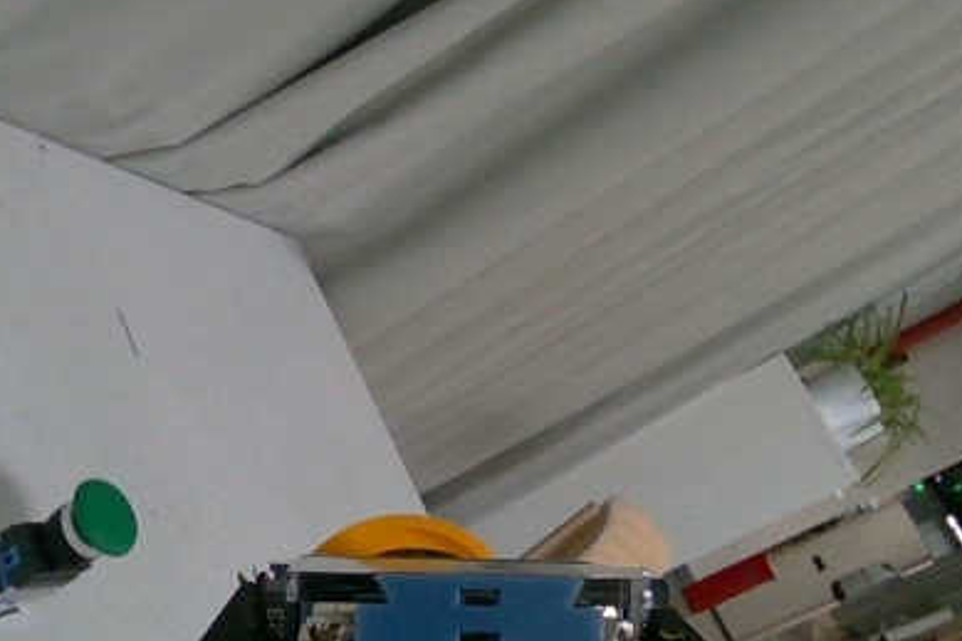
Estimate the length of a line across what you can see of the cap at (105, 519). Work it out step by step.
True size: about 3.7 cm
Endpoints: (76, 490), (132, 546)
Size in the image = sqrt((132 - 76)^2 + (546 - 490)^2) = 79 px
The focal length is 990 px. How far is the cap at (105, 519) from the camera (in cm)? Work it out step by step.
Depth = focal length * true size / size in the image = 990 * 3.7 / 79 = 46.4 cm
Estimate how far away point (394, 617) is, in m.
0.079
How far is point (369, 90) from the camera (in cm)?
77.9
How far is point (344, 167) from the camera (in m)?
0.896
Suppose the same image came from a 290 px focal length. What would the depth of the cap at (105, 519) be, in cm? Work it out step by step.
Depth = focal length * true size / size in the image = 290 * 3.7 / 79 = 13.6 cm
